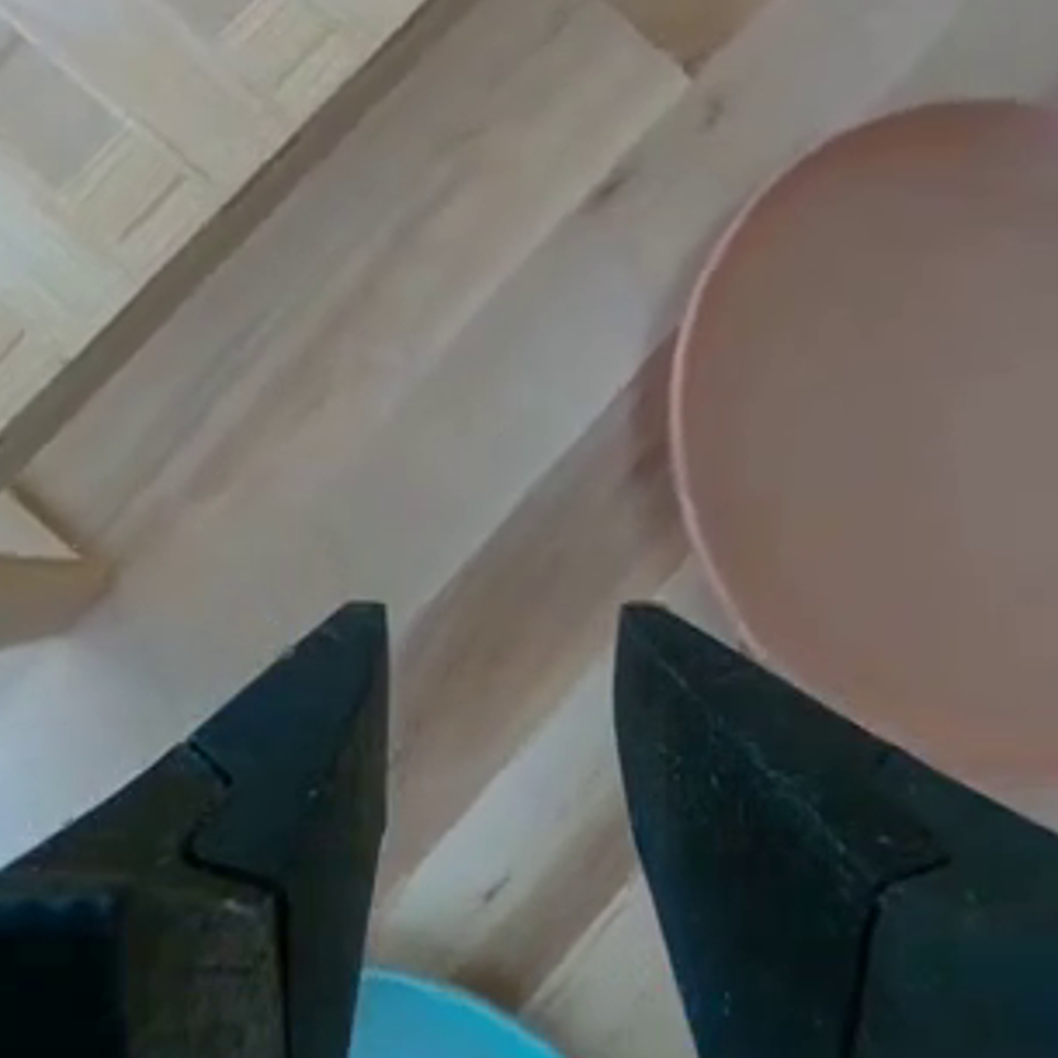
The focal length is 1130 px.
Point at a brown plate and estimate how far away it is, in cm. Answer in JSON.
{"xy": [1011, 417], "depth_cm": 32.1}
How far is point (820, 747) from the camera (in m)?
0.07
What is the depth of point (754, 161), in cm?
32.5
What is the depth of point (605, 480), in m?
0.31
